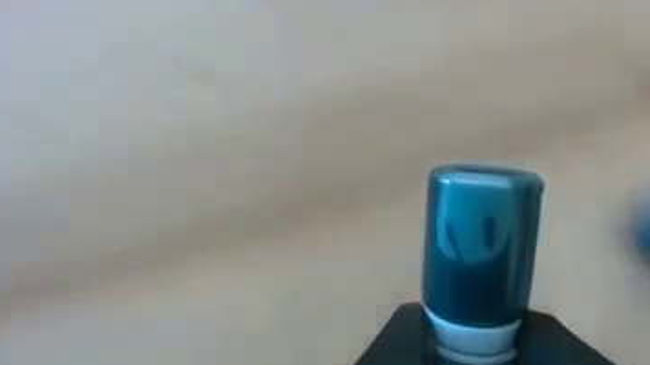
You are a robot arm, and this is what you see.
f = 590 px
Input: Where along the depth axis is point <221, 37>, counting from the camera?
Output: 17.7 cm
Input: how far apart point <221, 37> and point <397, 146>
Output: 5.8 cm
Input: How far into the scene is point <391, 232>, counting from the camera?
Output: 16.6 cm
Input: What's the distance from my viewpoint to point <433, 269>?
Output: 8.7 cm
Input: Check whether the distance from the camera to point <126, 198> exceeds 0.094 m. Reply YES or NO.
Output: YES
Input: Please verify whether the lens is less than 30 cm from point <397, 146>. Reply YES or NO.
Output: YES
